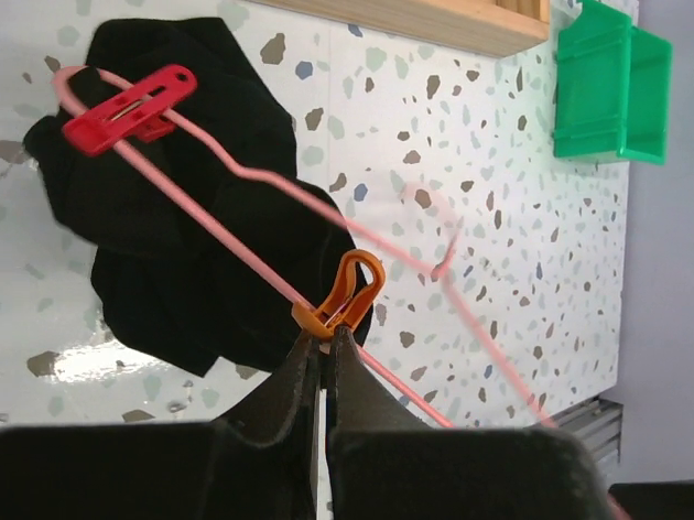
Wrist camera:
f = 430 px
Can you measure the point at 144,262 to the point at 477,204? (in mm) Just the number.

319

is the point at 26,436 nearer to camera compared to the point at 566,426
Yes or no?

Yes.

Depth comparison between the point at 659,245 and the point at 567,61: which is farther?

point at 659,245

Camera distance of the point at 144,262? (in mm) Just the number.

245

